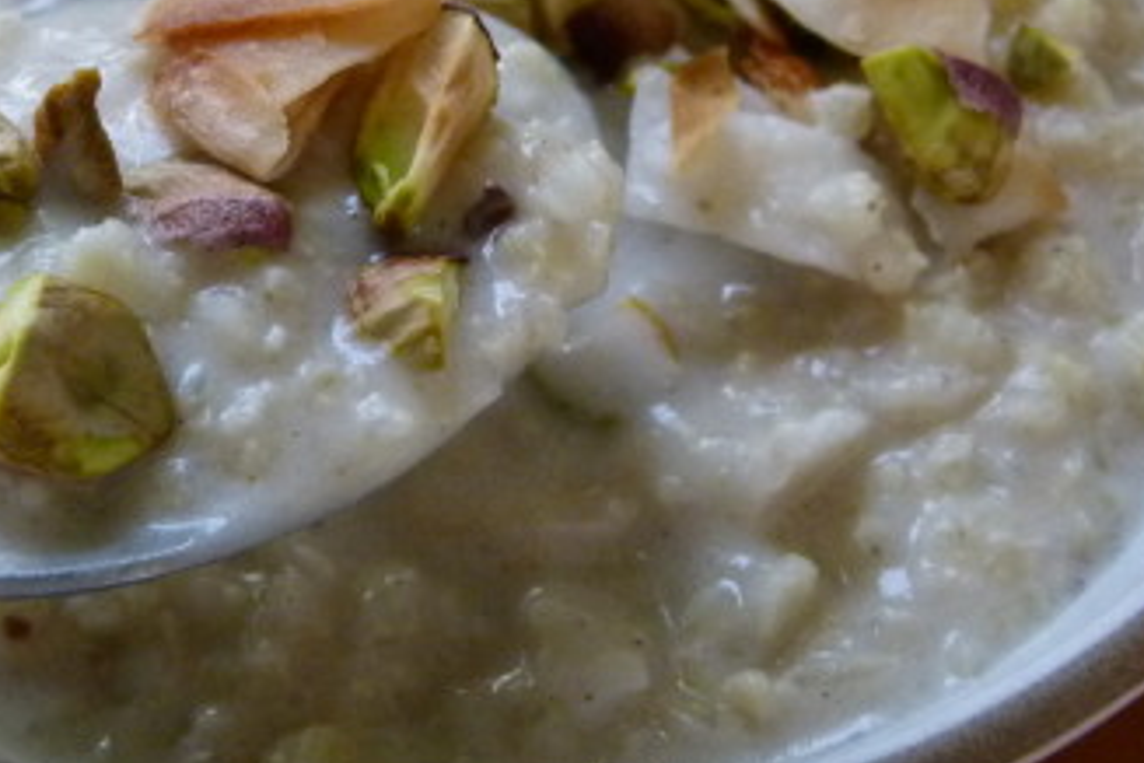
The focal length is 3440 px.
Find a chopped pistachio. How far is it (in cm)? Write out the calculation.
Position in the image: (425, 117)
Opposite edges: (376, 225), (470, 12)
Apparent size = √((470 − 376)² + (225 − 12)²) = 233 px
Actual size ≈ 1.5 cm
Depth = focal length × actual size ÷ apparent size = 3440 × 1.5 ÷ 233 = 22.1 cm
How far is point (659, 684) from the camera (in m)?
0.224
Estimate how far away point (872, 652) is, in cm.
22.5
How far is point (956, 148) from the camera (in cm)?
24.0
